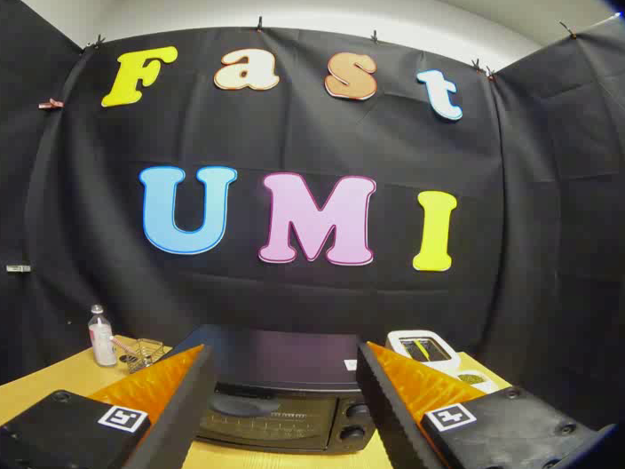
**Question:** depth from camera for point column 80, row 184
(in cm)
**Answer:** 74.0

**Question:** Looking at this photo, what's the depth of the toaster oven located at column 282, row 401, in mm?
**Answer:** 310

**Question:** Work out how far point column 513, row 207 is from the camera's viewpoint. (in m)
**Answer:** 0.942

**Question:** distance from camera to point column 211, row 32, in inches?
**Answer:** 33.3

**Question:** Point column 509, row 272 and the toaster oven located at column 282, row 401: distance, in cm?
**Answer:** 101.5

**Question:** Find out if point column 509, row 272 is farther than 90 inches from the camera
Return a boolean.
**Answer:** False

